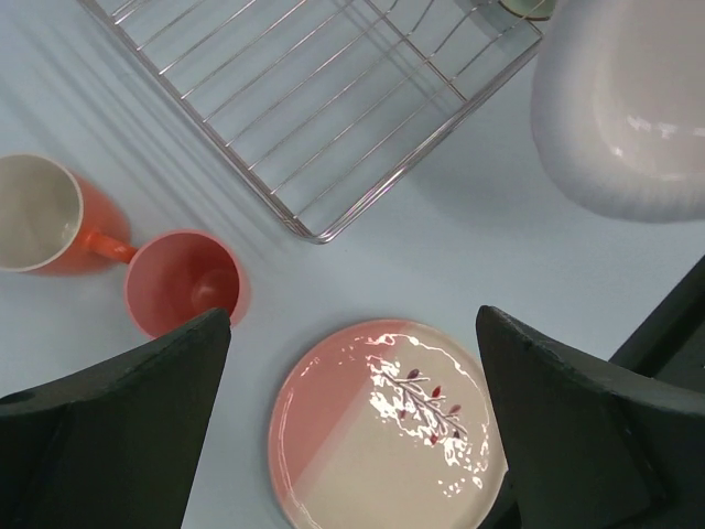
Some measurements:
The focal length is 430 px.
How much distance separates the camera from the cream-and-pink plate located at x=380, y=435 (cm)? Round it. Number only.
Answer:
37
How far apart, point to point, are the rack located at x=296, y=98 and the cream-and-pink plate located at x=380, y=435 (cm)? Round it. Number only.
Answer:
32
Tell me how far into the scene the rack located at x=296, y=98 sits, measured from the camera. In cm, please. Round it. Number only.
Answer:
41
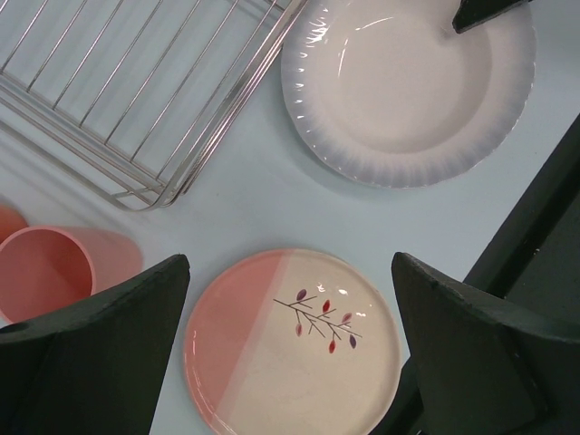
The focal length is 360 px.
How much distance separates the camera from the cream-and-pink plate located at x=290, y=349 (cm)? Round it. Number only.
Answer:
34
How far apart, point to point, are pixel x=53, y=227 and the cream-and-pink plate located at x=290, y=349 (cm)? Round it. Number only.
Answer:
23
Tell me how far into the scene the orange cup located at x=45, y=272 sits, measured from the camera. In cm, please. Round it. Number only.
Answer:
29
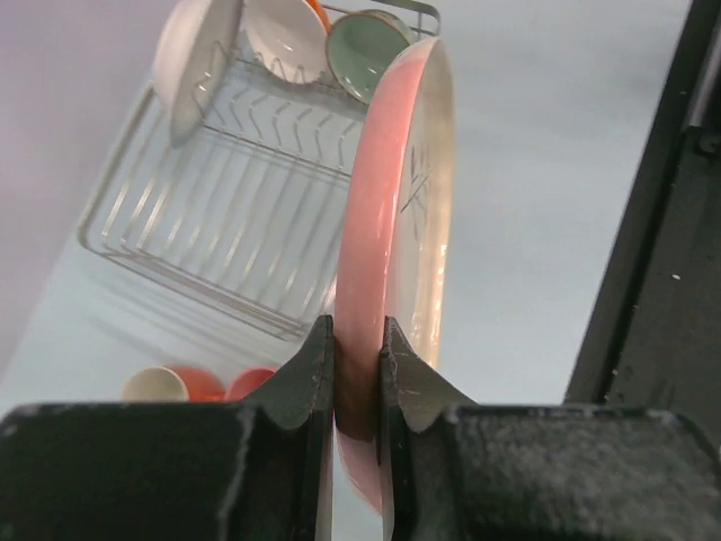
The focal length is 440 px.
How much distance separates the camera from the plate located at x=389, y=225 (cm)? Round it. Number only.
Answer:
11
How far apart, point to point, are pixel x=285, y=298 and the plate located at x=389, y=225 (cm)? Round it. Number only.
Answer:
46
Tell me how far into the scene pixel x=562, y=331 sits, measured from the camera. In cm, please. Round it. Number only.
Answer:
50
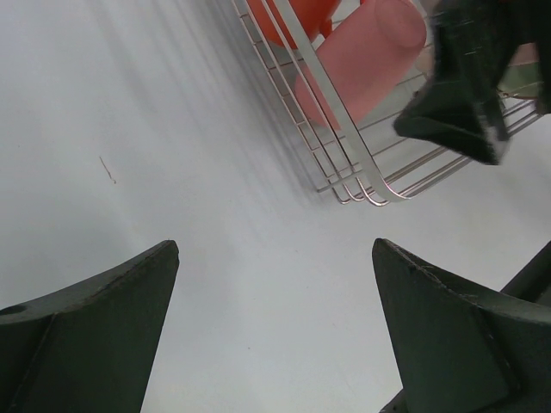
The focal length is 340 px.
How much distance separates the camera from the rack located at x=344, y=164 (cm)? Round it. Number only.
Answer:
36
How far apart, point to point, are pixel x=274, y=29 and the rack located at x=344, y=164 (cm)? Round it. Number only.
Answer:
15
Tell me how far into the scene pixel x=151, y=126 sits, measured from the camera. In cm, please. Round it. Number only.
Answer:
29
